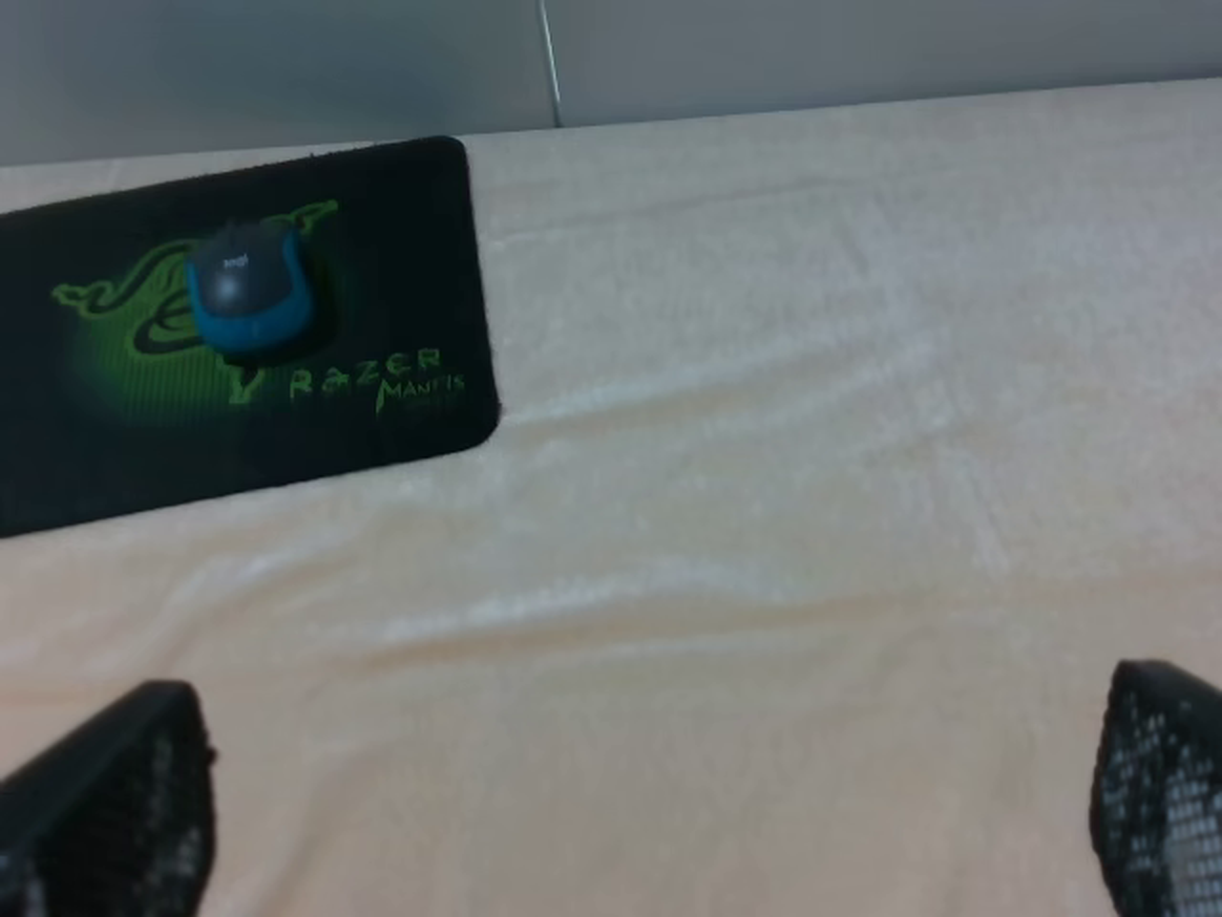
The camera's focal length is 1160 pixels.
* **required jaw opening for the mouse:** 53 millimetres
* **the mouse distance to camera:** 540 millimetres
